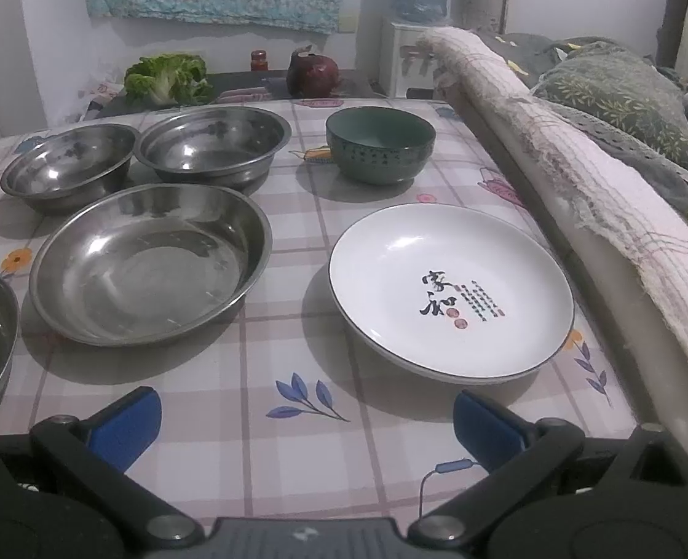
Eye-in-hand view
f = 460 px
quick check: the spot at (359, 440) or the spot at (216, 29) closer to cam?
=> The spot at (359, 440)
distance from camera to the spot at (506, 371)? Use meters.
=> Approx. 0.281 meters
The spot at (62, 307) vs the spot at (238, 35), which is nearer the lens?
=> The spot at (62, 307)
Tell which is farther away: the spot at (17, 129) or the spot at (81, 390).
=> The spot at (17, 129)
